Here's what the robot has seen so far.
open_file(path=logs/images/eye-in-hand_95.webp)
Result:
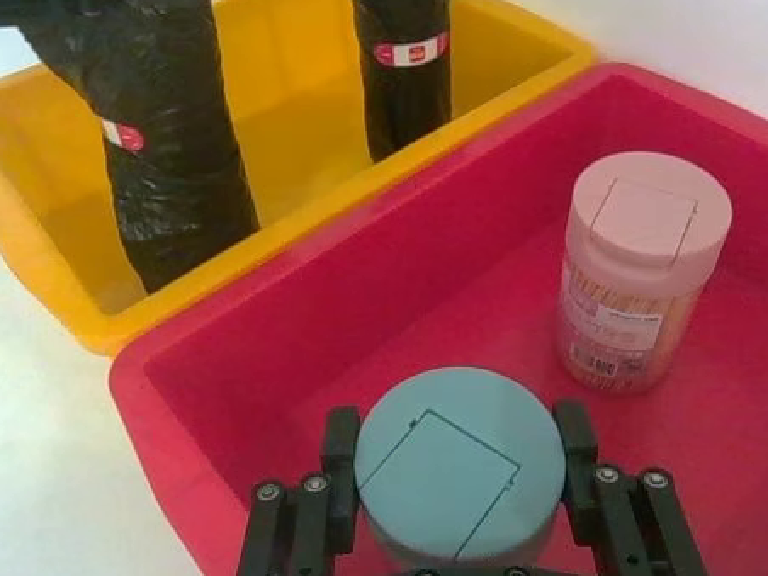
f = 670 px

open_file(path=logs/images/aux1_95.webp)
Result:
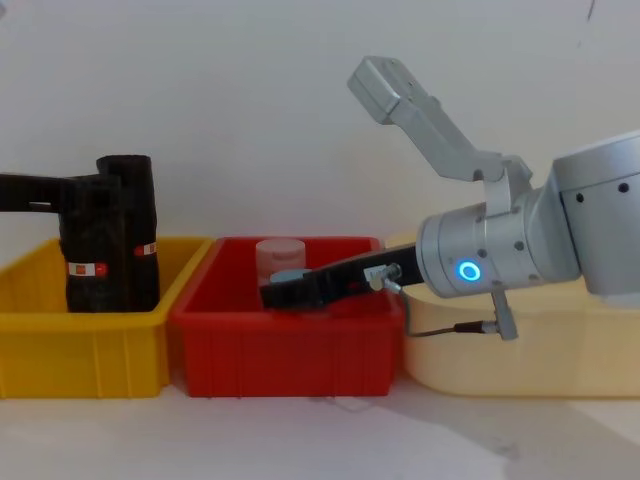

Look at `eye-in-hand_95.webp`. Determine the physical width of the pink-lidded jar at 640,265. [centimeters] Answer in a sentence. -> To fit around the pink-lidded jar at 640,265, the fingers should spread 4.5 centimetres.
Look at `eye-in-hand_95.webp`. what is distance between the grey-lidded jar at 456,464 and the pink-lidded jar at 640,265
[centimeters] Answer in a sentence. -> The direct distance between the grey-lidded jar at 456,464 and the pink-lidded jar at 640,265 works out to 9.1 centimetres.
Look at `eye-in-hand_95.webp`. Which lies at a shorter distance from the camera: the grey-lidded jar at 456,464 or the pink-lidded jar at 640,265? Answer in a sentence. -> Weighing the grey-lidded jar at 456,464 against the pink-lidded jar at 640,265 for camera distance, the nearer is the grey-lidded jar.
